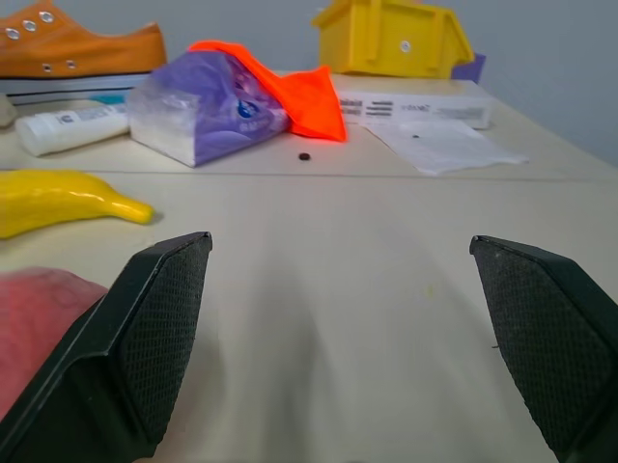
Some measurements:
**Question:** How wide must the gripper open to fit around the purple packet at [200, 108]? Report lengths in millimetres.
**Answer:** Around 125 millimetres, I'd say.

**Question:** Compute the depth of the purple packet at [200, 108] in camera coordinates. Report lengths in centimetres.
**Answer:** That's 31.4 centimetres.

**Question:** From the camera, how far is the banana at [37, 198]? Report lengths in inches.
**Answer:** I'd estimate 8.1 inches.

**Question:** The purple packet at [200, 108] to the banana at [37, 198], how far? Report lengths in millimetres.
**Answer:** Approximately 149 millimetres.

